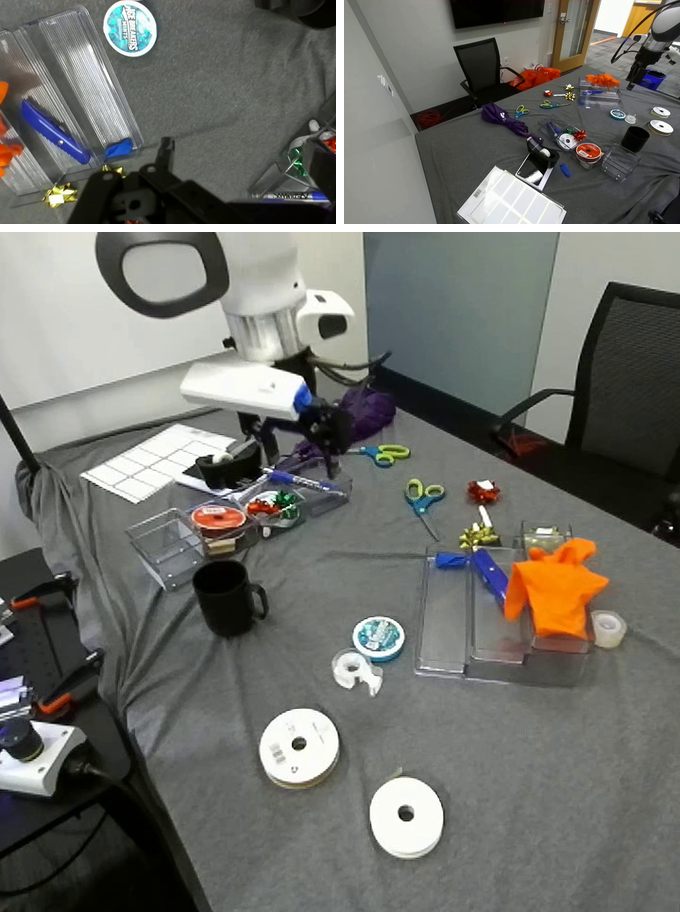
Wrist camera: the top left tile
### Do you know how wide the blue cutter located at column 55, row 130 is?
1.1 in

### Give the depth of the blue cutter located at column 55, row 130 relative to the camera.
16.9 in

